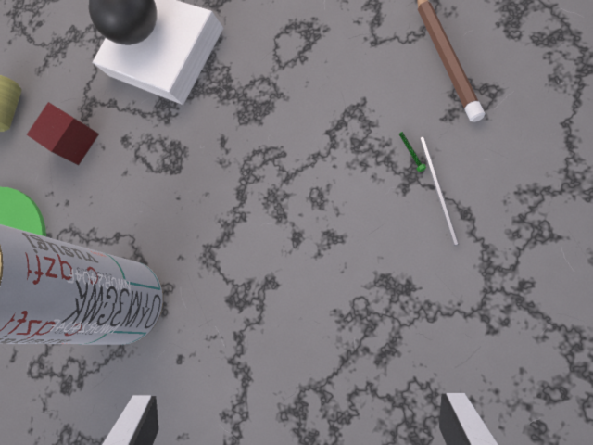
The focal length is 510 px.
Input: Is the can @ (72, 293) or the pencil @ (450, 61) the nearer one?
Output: the can
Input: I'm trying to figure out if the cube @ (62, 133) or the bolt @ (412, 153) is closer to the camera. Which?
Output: the bolt
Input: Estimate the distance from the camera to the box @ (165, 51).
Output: 0.345 m
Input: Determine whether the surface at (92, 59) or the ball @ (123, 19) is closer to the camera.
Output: the ball @ (123, 19)
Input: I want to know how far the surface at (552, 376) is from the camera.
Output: 0.256 m
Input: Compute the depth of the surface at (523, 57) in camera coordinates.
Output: 0.298 m
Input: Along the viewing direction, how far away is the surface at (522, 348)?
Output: 0.263 m
